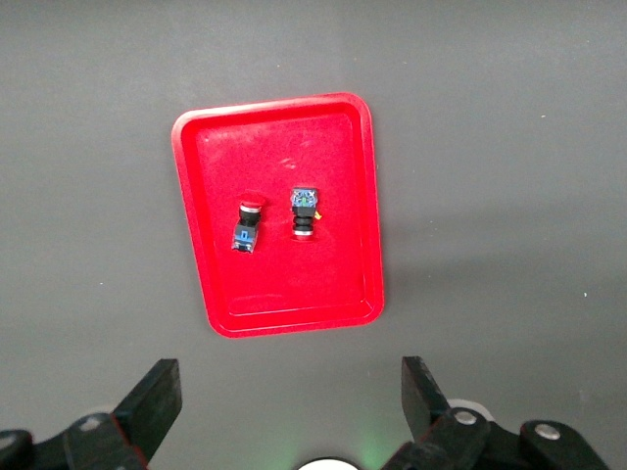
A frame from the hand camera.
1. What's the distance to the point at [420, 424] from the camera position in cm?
12.3 cm
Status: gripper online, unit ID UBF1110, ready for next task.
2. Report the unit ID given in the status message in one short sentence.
The unit ID is UBF1110.
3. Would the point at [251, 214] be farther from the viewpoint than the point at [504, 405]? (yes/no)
No
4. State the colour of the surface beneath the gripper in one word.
Grey
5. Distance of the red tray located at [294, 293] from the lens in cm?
59.0 cm
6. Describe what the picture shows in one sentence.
A red tray holding two small black, blue and red objects sits on a grey surface, with black gripper fingers at the bottom edge of the view.
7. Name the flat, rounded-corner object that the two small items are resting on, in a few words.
A shallow plastic tray
